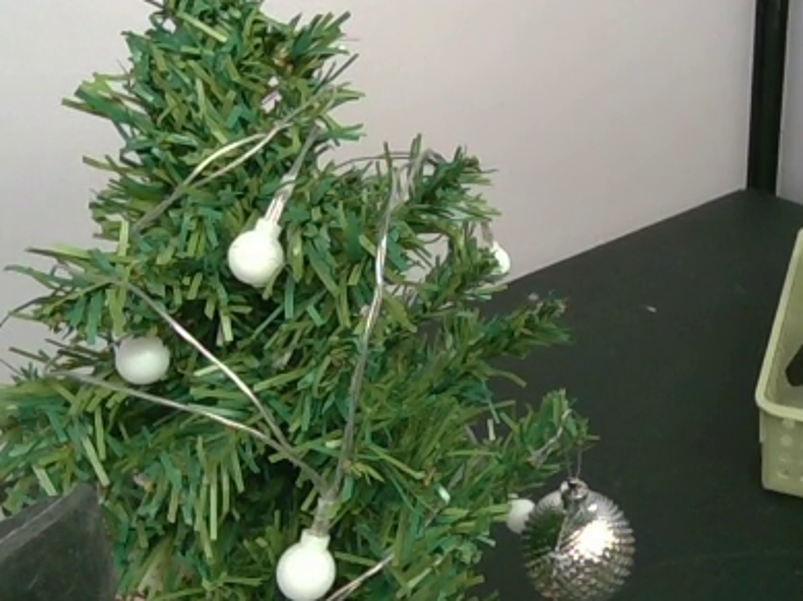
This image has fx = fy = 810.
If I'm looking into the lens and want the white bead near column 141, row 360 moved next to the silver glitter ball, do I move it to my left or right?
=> left
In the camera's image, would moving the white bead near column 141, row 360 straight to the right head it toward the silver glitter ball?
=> yes
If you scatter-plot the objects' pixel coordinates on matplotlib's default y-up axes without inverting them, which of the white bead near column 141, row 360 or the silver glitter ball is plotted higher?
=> the silver glitter ball
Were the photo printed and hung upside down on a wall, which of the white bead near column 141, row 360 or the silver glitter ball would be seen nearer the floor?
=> the white bead
